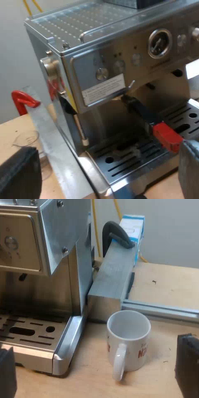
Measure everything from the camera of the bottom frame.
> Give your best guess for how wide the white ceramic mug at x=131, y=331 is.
About 7.6 centimetres.
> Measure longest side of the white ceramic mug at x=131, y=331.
About 12.1 centimetres.
